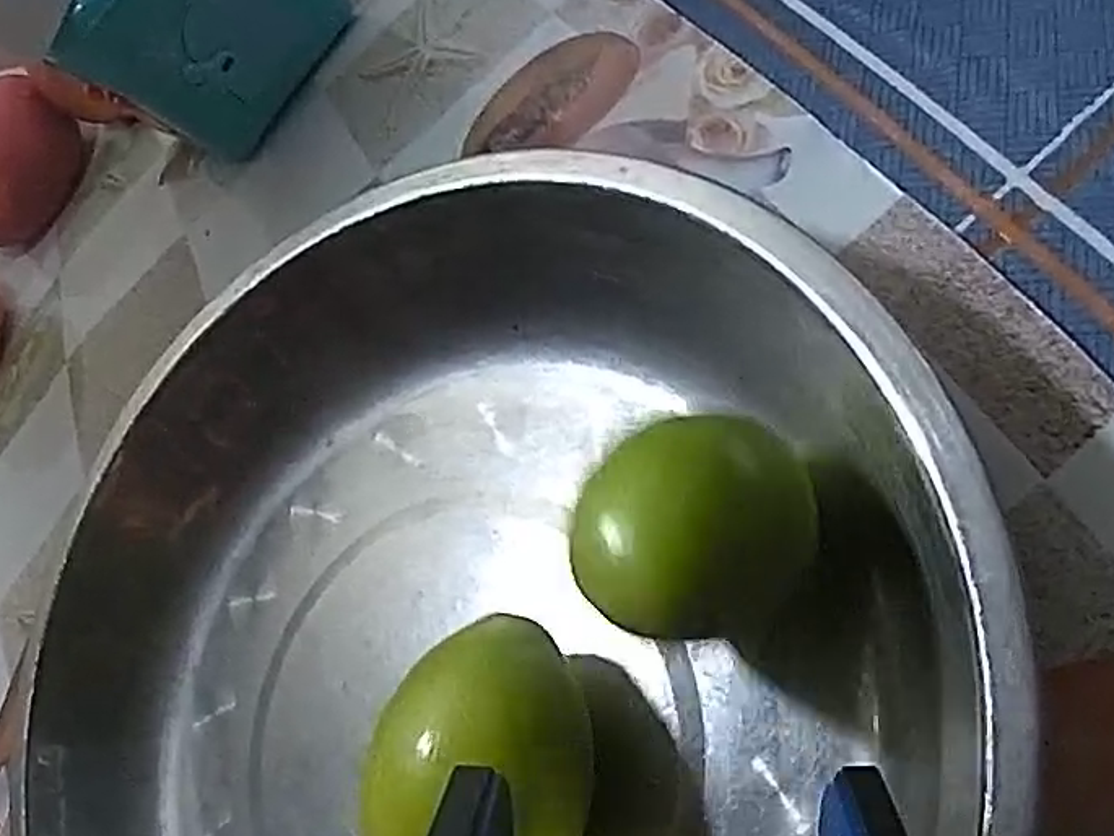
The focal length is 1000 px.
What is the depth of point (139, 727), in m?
0.228
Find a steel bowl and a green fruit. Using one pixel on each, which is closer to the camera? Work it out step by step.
Steel bowl: pixel (348, 467), depth ≈ 22.6 cm
Green fruit: pixel (493, 695), depth ≈ 15.4 cm
Comparison: 15.4 < 22.6
Answer: green fruit
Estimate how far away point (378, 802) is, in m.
0.154
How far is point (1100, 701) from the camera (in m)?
0.143
